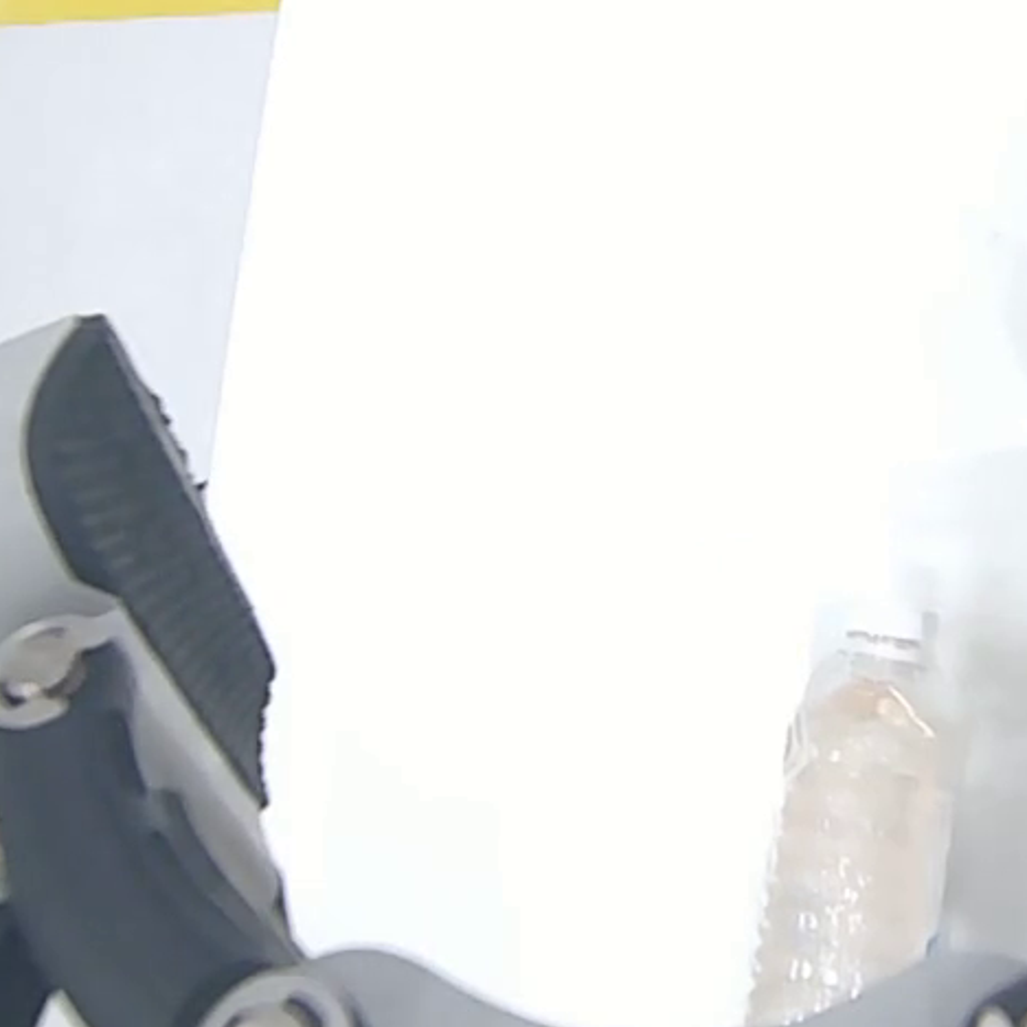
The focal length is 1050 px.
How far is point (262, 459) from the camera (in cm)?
46.2
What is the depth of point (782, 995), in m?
0.365
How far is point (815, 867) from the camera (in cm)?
37.3
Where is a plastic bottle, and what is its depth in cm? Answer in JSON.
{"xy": [854, 896], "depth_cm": 36.4}
